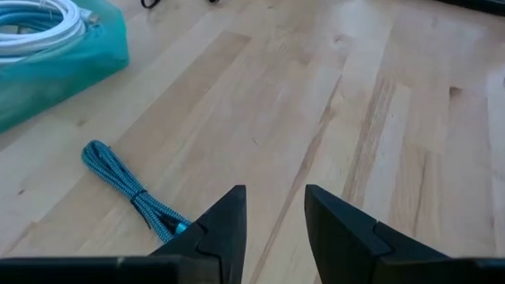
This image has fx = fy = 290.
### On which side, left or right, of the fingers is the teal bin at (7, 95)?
Left

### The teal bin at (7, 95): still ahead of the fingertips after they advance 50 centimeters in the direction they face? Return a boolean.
False

